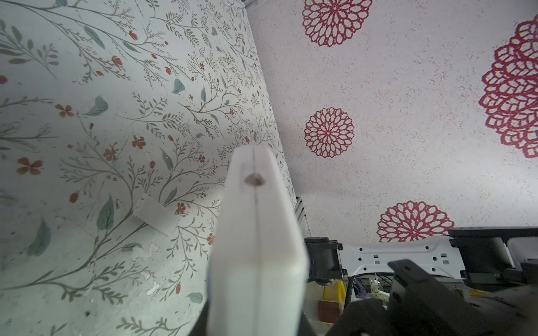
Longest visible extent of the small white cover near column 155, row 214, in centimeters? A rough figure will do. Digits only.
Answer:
6
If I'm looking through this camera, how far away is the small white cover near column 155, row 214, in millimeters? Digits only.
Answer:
227
